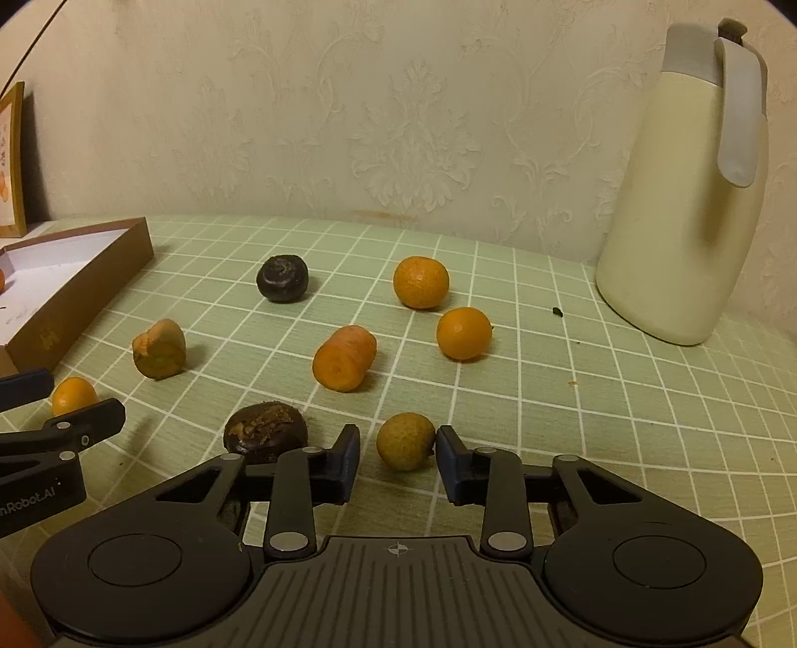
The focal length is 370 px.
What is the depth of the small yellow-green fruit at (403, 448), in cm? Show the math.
True span ≈ 2.7 cm
Edge pixels: (399, 471), (410, 412)
Apparent span = √((410 − 399)² + (471 − 412)²) = 60 px
Depth = focal length × true span / apparent span = 370 × 2.7 / 60 = 16.7 cm
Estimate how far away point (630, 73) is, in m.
0.239
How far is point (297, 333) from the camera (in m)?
0.247
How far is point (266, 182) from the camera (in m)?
0.413
